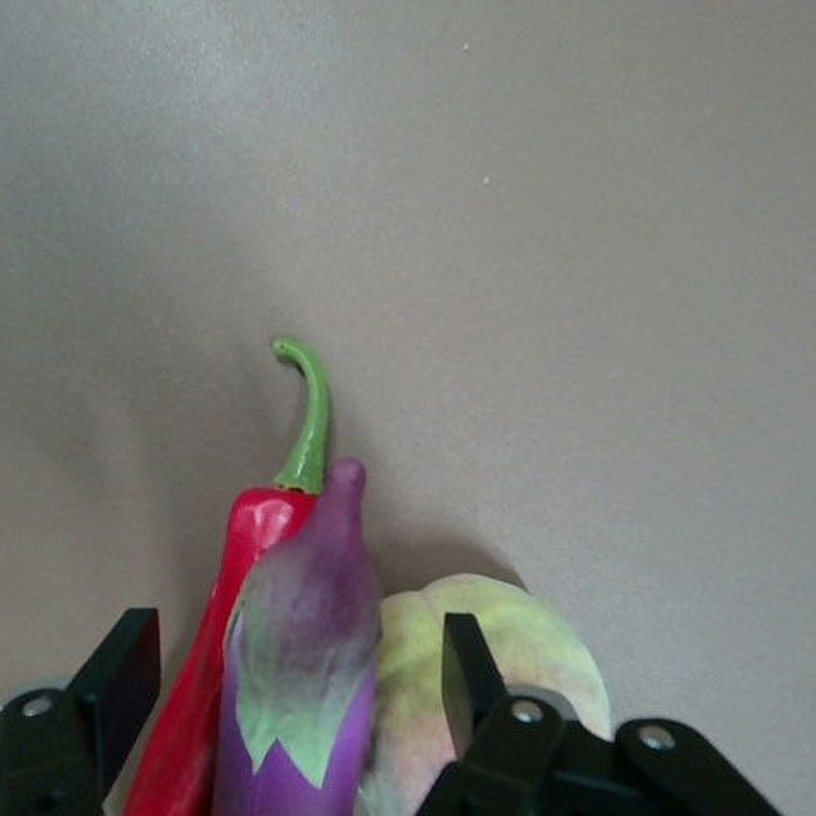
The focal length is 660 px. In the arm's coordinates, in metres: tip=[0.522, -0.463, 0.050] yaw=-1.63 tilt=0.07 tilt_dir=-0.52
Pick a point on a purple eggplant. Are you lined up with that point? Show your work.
Purple eggplant: pixel (303, 663)
Going straight down, the gripper lands at: (300, 664)
Gap right in the image ≈ 0.002 m
Gap up in the image ≈ 0.013 m
Image right, in the arm's axes = (cos(yaw), sin(yaw)) = (cos(-1.63), sin(-1.63)) = (-0.059, -0.998)
Image up, in the arm's axes = (-sin(yaw), cos(yaw)) = (0.998, -0.059)
Move = gap right × image right + gap up × image up = 0.002 × (-0.059, -0.998) + 0.013 × (0.998, -0.059) = (0.013, -0.003) m
Target = tip + move = (0.522, -0.463) + (0.013, -0.003) = (0.535, -0.466) m
Length of the move = √(0.013² + (-0.003)²) = 0.013 m
Lined up (within 0.02 m)? 0.013 < 0.02, so yes
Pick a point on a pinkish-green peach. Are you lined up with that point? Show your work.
Pinkish-green peach: pixel (541, 655)
Going straight down, the gripper lands at: (300, 664)
Gap right in the image ≈ 0.059 m
Gap up in the image ≈ 0.002 m
Image right, in the arm's axes = (cos(yaw), sin(yaw)) = (cos(-1.63), sin(-1.63)) = (-0.059, -0.998)
Image up, in the arm's axes = (-sin(yaw), cos(yaw)) = (0.998, -0.059)
Move = gap right × image right + gap up × image up = 0.059 × (-0.059, -0.998) + 0.002 × (0.998, -0.059) = (-0.001, -0.059) m
Target = tip + move = (0.522, -0.463) + (-0.001, -0.059) = (0.521, -0.522) m
Length of the move = √((-0.001)² + (-0.059)²) = 0.059 m
Lined up (within 0.02 m)? 0.059 ≥ 0.02, so no
